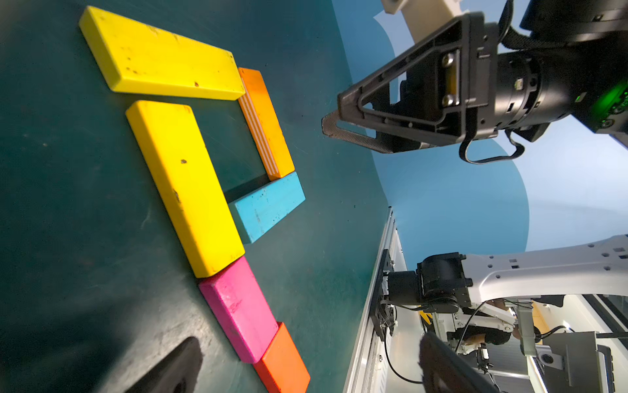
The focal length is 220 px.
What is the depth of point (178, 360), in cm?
8.3
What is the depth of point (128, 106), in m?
0.11
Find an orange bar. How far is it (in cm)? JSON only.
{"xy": [256, 104], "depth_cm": 17.7}
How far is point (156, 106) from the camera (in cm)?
11.0
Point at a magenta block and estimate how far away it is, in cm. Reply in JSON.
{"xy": [232, 292], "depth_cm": 13.2}
